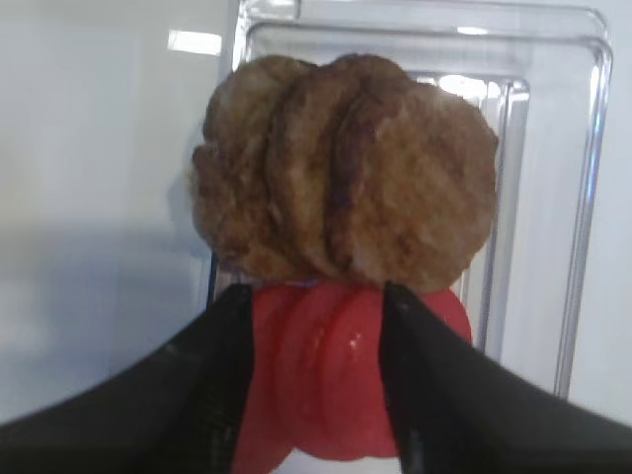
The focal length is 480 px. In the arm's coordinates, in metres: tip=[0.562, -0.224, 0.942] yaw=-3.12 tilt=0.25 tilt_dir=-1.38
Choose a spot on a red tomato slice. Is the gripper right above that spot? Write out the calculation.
Red tomato slice: at (299, 399)
Where the gripper would land: (324, 283)
Gap right in the image ≈ -0.009 m
Gap up in the image ≈ -0.047 m
Image right, in the arm's axes = (cos(yaw), sin(yaw)) = (cos(-3.12), sin(-3.12)) = (-1.000, -0.022)
Image up, in the arm's axes = (-sin(yaw), cos(yaw)) = (0.022, -1.000)
Move = gap right * image right + gap up * image up = -0.009 * (-1.000, -0.022) + (-0.047) * (0.022, -1.000) = (0.008, 0.047) m
Goal = tip + move = (0.562, -0.224) + (0.008, 0.047) = (0.570, -0.177) m
Length of the move = sqrt(0.008^2 + 0.047^2) = 0.048 m
Lined up (within 0.02 m)? 0.048 >= 0.02, so no
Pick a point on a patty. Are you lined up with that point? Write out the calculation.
Patty: at (411, 206)
Where the gripper would land: (324, 283)
Gap right in the image ≈ 0.033 m
Gap up in the image ≈ 0.030 m
Image right, in the arm's axes = (cos(yaw), sin(yaw)) = (cos(-3.12), sin(-3.12)) = (-1.000, -0.022)
Image up, in the arm's axes = (-sin(yaw), cos(yaw)) = (0.022, -1.000)
Move = gap right * image right + gap up * image up = 0.033 * (-1.000, -0.022) + 0.030 * (0.022, -1.000) = (-0.032, -0.031) m
Goal = tip + move = (0.562, -0.224) + (-0.032, -0.031) = (0.530, -0.255) m
Length of the move = sqrt((-0.032)^2 + (-0.031)^2) = 0.045 m
Lined up (within 0.02 m)? 0.045 >= 0.02, so no
